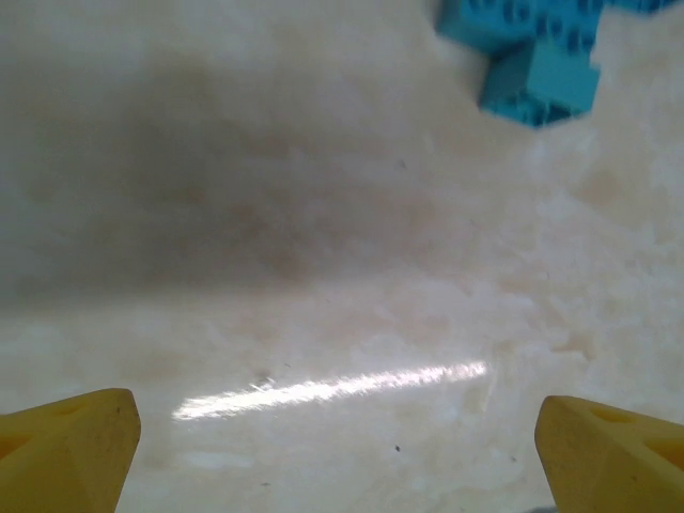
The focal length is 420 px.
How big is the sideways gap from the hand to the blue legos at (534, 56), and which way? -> 0.073 meters to the right
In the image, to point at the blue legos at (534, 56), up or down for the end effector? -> up
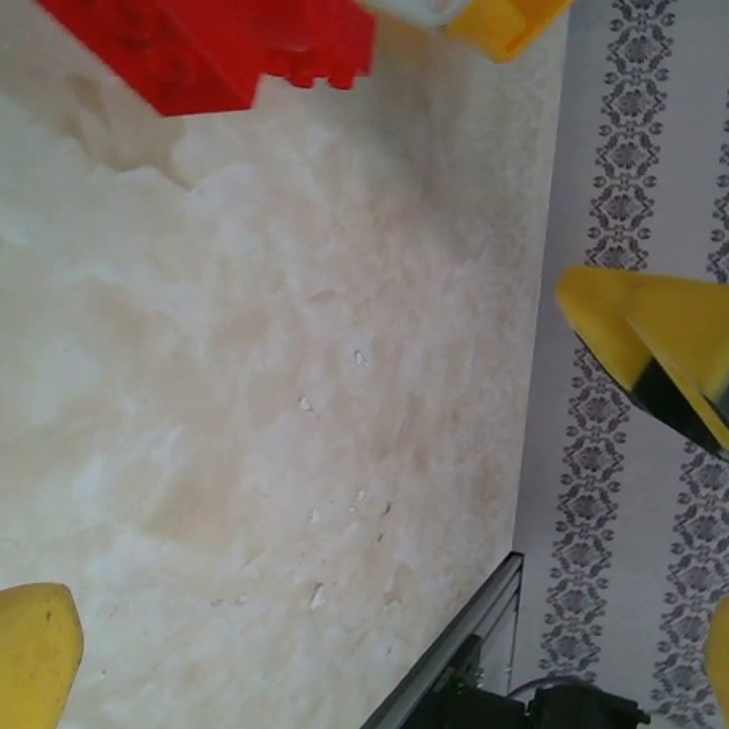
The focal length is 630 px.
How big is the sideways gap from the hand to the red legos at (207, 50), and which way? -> 0.044 meters to the left
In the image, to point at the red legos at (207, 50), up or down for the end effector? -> up
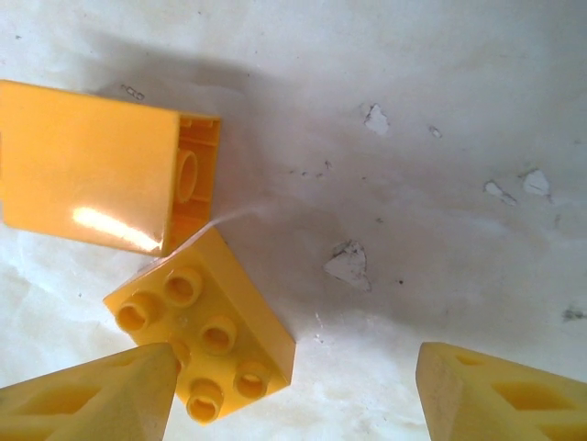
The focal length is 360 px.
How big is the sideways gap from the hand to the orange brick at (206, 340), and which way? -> 0.024 meters to the left
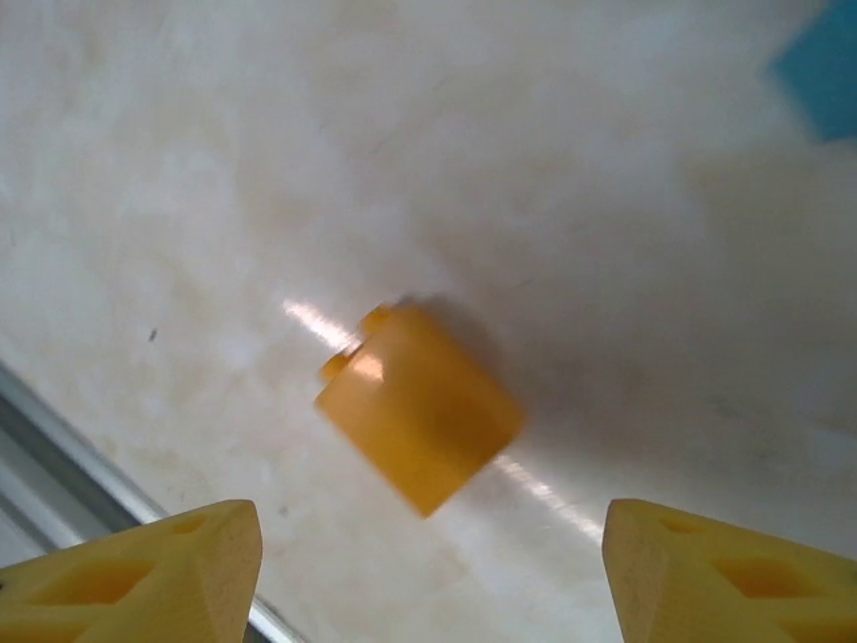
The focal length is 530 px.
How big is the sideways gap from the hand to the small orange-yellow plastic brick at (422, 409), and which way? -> 0.002 meters to the left
